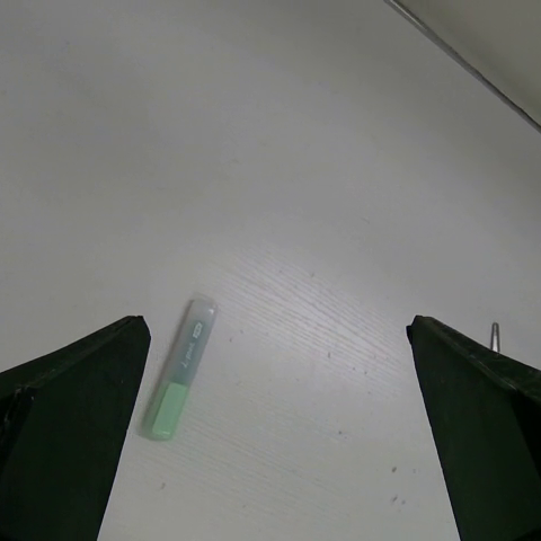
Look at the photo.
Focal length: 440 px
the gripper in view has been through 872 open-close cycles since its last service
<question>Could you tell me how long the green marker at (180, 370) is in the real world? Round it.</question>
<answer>around 0.12 metres</answer>
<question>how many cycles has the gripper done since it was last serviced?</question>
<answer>872 cycles</answer>
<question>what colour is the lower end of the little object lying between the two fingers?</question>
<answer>light green</answer>
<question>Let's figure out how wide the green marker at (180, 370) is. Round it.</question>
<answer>around 0.03 metres</answer>
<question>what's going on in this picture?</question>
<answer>two dark gripper fingers are over a pale surface with a small grey and green case lying on it.</answer>
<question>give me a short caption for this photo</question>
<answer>a small grey and green case on a pale surface between two dark gripper fingers.</answer>
